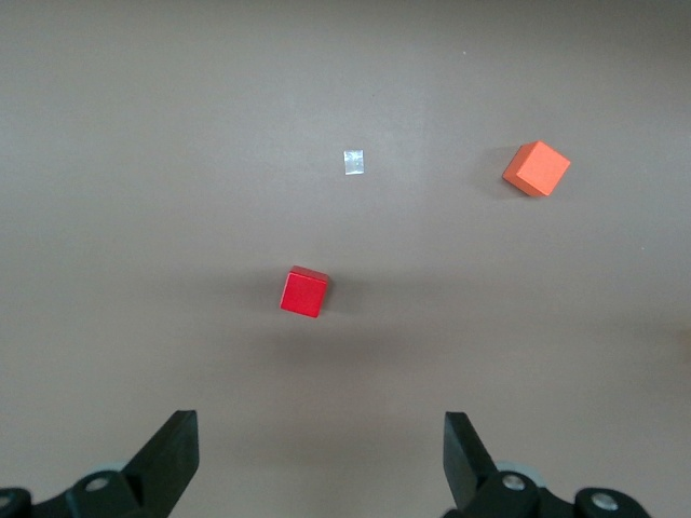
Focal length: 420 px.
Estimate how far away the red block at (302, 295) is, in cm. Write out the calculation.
True span ~ 5.7 cm
Opposite edges: (298, 313), (310, 270)
Apparent span = sqrt((310 - 298)**2 + (313 - 270)**2) = 45 px
Distance = focal length * true span / apparent span = 420 * 5.7 / 45 = 53.2 cm
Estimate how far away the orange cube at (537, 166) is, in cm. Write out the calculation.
True span ~ 5.9 cm
Opposite edges: (522, 190), (550, 148)
Apparent span = sqrt((550 - 522)**2 + (190 - 148)**2) = 50 px
Distance = focal length * true span / apparent span = 420 * 5.9 / 50 = 49.6 cm
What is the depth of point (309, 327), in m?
0.579
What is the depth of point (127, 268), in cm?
56.1
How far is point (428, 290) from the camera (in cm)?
57.4
